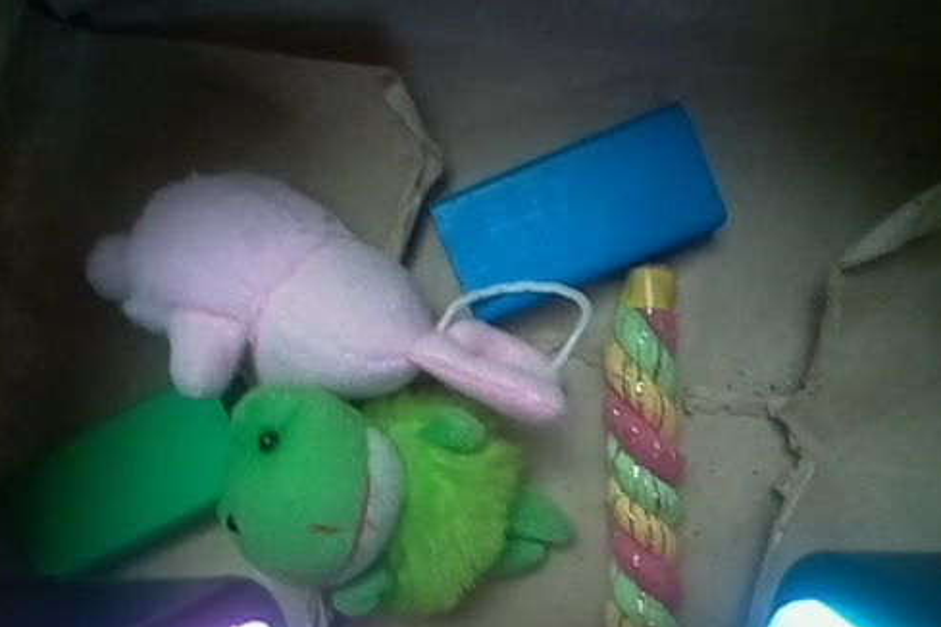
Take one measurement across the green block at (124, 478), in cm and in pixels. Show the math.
True size ~ 3.3 cm
Edges: (98, 426), (156, 541)
Size in the image = sqrt((156 - 98)**2 + (541 - 426)**2) = 129 px
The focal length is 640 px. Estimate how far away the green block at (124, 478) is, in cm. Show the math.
Depth = focal length * true size / size in the image = 640 * 3.3 / 129 = 16.4 cm
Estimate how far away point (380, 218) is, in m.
0.165
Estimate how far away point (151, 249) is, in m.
0.129
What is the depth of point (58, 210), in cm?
16.9
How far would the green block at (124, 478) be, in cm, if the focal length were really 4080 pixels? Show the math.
Depth = focal length * true size / size in the image = 4080 * 3.3 / 129 = 104.4 cm
